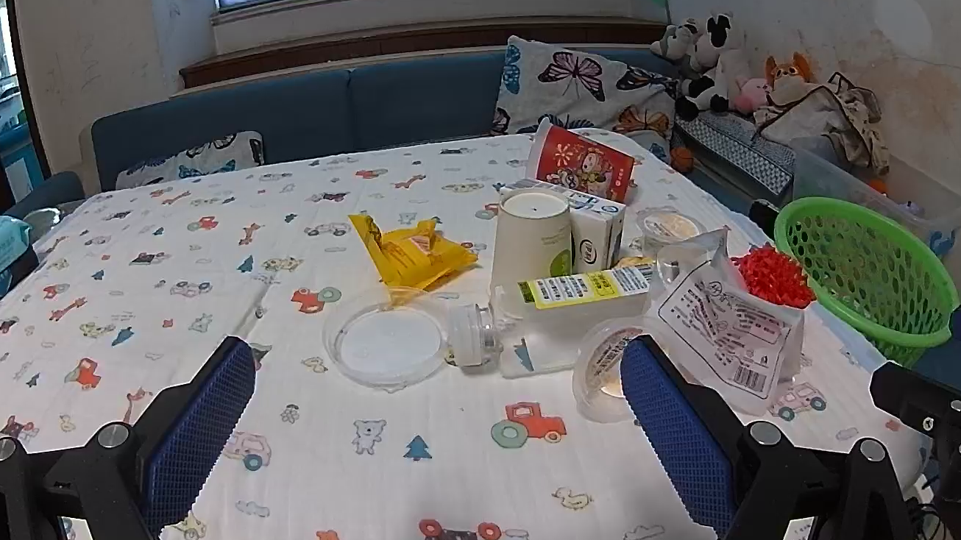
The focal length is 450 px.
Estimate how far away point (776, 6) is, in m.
1.002
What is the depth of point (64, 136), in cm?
148.7
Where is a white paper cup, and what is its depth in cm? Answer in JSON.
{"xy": [531, 235], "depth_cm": 31.3}
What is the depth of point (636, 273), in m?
0.285
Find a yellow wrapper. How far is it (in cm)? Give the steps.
Location: (413, 257)
Endpoints: (367, 251), (477, 258)
Span in pixels = sqrt((477 - 367)**2 + (258 - 251)**2) = 110 px
Real span ~ 9.6 cm
Depth = focal length * real span / span in pixels = 450 * 9.6 / 110 = 39.3 cm
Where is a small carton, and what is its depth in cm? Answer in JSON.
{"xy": [597, 235], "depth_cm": 34.0}
